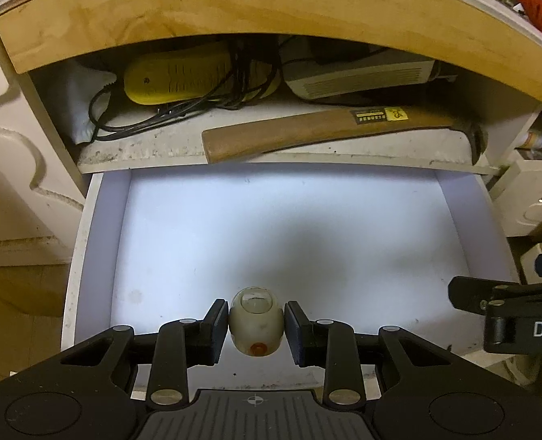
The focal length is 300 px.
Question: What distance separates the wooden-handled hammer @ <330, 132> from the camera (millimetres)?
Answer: 253

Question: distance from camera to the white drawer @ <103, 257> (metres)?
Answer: 0.251

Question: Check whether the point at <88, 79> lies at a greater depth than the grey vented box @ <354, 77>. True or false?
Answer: False.

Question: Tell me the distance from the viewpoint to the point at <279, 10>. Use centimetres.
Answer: 13.5

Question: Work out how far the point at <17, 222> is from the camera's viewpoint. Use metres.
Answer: 0.285

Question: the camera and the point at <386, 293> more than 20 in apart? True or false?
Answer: False.

